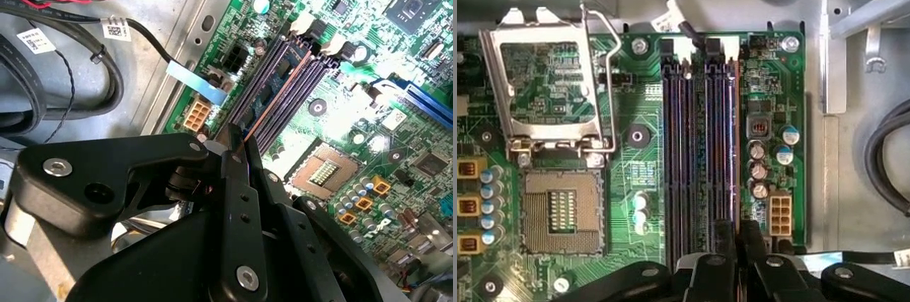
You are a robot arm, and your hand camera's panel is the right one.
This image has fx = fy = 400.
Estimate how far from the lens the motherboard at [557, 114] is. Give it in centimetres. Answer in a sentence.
The z-distance from the camera to the motherboard at [557, 114] is 19.5 centimetres.
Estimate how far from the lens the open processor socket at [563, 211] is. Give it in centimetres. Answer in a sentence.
The z-distance from the camera to the open processor socket at [563, 211] is 19.6 centimetres.
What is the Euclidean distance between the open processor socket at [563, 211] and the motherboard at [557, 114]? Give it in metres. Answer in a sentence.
The Euclidean distance from the open processor socket at [563, 211] to the motherboard at [557, 114] measures 0.048 metres.
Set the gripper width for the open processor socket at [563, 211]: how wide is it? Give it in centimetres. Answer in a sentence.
The physical width of the open processor socket at [563, 211] comes out to 4.0 centimetres.
